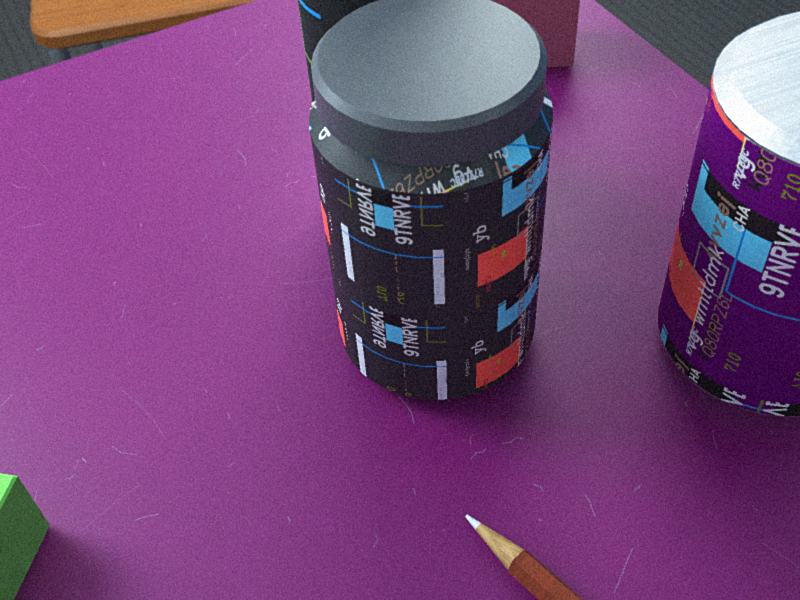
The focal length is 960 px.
What's the depth of the jar at <433, 189> in this frame? Round it. -> 10 in
Depth estimate for the spot at <648, 11>, please. Round it. -> 85 in
Please report the distance between the lens and the spot at <674, 398>. Round it. -> 13 in
What's the depth to the spot at <246, 38>? Round it. -> 19 in
